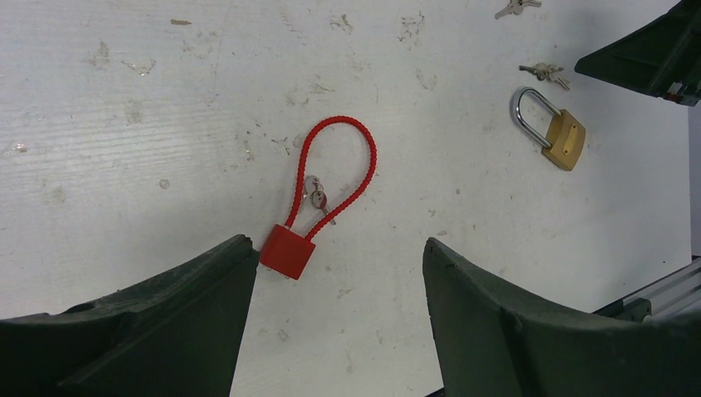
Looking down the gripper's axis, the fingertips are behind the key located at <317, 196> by 0.105 m.
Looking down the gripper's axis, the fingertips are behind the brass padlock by 0.227 m.
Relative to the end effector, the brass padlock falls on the right.
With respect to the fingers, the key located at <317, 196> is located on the left.
